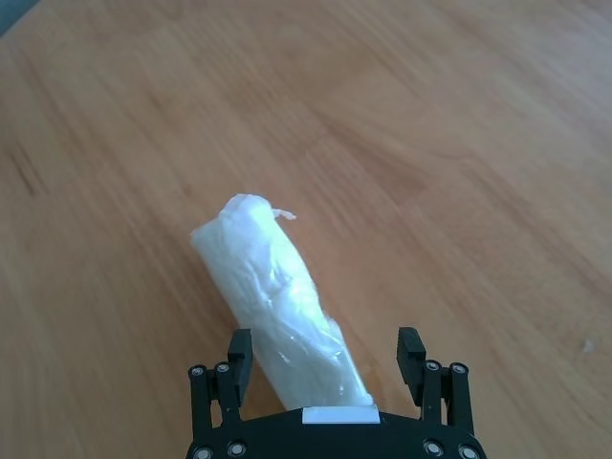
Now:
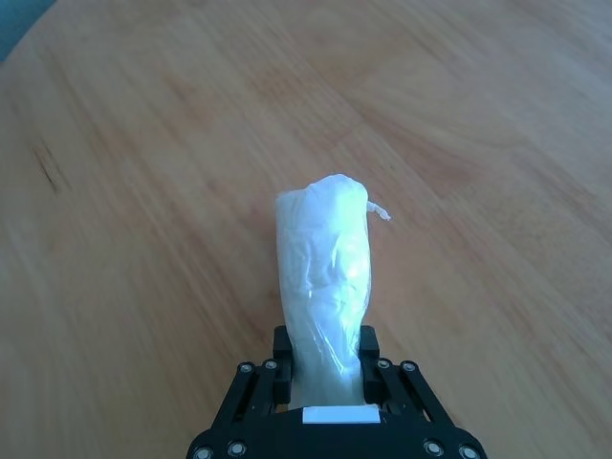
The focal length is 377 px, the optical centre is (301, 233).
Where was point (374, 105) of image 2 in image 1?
[338, 118]
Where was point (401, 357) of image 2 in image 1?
[358, 347]
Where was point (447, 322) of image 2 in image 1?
[400, 316]
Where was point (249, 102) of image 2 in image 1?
[222, 113]
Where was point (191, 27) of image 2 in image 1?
[168, 39]
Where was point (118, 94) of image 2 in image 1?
[95, 101]
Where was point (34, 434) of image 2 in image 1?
[13, 425]
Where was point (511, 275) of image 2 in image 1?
[457, 274]
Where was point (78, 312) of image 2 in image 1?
[57, 309]
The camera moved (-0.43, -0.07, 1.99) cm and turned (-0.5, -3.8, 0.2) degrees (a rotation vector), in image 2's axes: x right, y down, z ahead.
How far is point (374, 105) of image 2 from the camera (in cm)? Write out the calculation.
Match in image 1: (338, 118)
Lens distortion: small
Without the rotation = (338, 118) rotated by (0.5, 3.8, -0.2) degrees = (363, 113)
Disparity in x = 363 - 374 = -11 px
Pixels from centre = 363 - 301 = 62 px
Depth = (focal length * move right - pixels from centre * move ahead) / disparity = (377 * (-0.43) - 62 * 1.99) / (-11) = (-162.11 - 123.38) / (-11) = -285.49 / (-11) = 26.0 cm
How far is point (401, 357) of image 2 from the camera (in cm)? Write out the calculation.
Match in image 1: (358, 347)
Lens distortion: small
Without the rotation = (358, 347) rotated by (0.5, 3.8, -0.2) degrees = (384, 345)
Disparity in x = 384 - 401 = -17 px
Pixels from centre = 384 - 301 = 83 px
Depth = (focal length * move right - pixels from centre * move ahead) / disparity = (377 * (-0.43) - 83 * 1.99) / (-17) = (-162.11 - 165.17) / (-17) = -327.28 / (-17) = 19.3 cm
